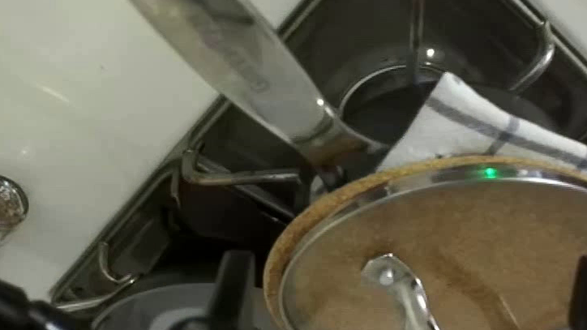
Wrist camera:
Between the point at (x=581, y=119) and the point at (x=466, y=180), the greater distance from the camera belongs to the point at (x=581, y=119).
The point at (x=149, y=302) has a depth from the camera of 38.3 cm.
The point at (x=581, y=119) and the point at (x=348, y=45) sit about 15.7 cm from each other.
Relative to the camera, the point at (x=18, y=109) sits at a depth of 39.0 cm.
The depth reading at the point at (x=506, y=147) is 22.8 cm.
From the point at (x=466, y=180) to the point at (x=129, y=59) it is 22.7 cm.
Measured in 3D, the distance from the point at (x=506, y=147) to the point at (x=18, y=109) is 30.6 cm.
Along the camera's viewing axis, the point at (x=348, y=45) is 36.7 cm out.
